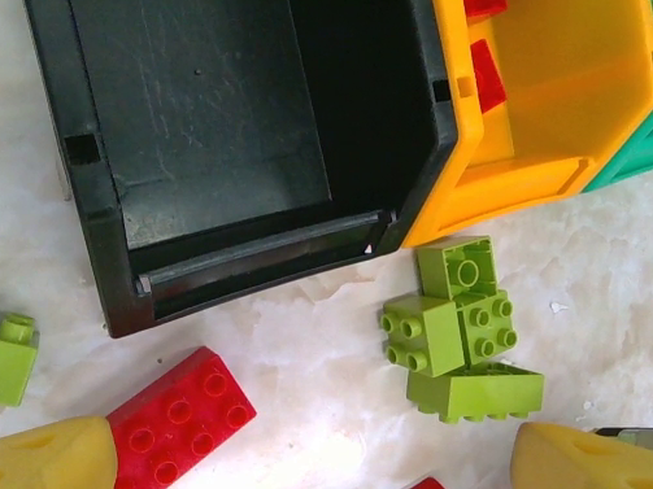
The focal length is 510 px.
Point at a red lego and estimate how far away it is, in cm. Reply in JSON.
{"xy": [166, 429], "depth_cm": 19.2}
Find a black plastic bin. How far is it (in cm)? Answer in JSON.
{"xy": [249, 94], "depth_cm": 21.9}
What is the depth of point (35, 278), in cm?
18.7
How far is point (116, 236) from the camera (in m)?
0.133
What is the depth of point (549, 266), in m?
0.309
